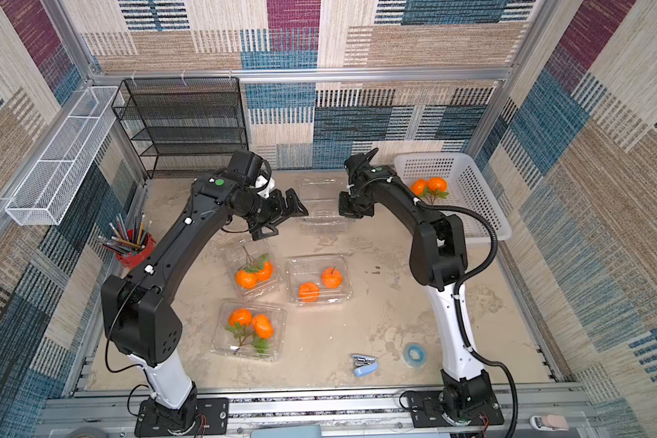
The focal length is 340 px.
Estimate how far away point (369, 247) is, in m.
1.033
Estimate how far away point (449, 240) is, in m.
0.676
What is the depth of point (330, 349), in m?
0.849
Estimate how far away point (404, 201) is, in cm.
70.5
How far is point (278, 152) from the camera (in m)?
1.211
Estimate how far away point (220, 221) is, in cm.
56.6
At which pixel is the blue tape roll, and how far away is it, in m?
(414, 355), 0.830 m
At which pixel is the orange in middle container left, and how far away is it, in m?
(309, 291), 0.888 m
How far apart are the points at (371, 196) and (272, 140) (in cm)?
49.3
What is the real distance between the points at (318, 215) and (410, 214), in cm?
44.2
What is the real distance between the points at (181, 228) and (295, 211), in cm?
25.3
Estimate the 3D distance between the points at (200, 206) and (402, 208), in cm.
41.2
